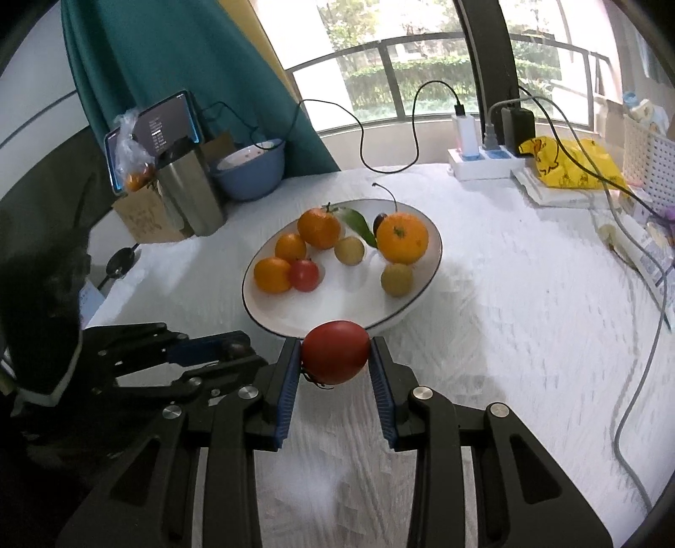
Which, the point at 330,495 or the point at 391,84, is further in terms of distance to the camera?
the point at 391,84

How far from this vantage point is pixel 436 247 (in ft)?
0.609

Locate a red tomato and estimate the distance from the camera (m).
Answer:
(336, 357), 0.107 m

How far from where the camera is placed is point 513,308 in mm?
153

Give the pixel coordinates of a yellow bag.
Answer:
(570, 165)

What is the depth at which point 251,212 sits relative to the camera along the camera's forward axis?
415 millimetres

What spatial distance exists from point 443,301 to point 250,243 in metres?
0.256

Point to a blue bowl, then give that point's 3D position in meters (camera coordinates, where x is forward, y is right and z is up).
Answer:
(249, 173), at (0.393, -0.140, 0.170)

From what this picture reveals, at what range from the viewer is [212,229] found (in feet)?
1.317

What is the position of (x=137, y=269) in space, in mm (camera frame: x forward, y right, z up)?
(413, -393, 11)

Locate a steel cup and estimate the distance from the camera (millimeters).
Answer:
[190,194], 350 millimeters

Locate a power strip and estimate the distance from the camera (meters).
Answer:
[485, 162], 0.276 meters

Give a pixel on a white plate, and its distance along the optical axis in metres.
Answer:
[344,298], 0.209 metres

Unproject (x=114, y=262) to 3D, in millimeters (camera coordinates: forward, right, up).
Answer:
(411, -471, 28)

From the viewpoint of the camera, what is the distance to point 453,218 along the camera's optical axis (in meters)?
0.249

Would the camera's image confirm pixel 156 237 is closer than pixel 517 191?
No

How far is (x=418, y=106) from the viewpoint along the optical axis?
1467 millimetres

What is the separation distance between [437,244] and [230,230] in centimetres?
31.8

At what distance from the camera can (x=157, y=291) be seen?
12.82 inches

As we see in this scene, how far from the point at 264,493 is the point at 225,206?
0.487 m

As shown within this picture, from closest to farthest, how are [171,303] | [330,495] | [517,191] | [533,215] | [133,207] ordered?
1. [330,495]
2. [533,215]
3. [517,191]
4. [171,303]
5. [133,207]

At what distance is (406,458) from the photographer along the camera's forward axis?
0.368 ft

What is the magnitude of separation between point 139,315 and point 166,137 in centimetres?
39.3
